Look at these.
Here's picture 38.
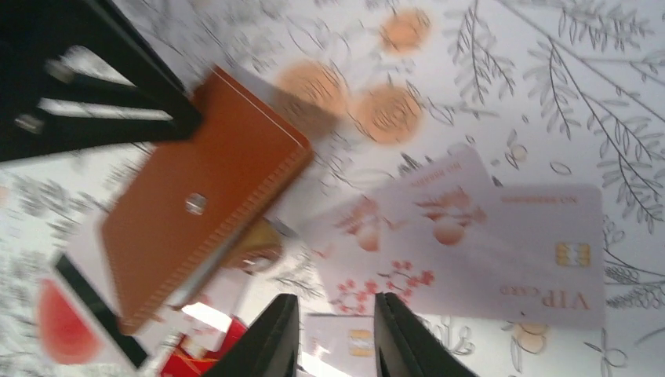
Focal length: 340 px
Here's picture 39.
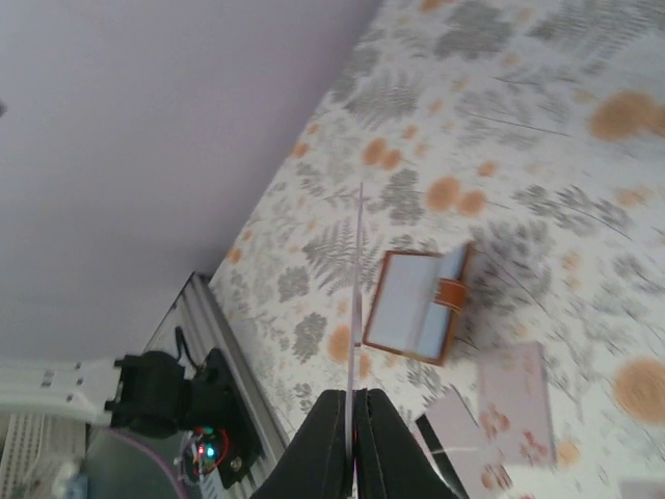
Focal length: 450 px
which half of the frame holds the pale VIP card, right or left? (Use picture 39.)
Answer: right
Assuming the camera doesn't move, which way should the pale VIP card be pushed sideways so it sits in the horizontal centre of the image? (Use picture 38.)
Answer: left
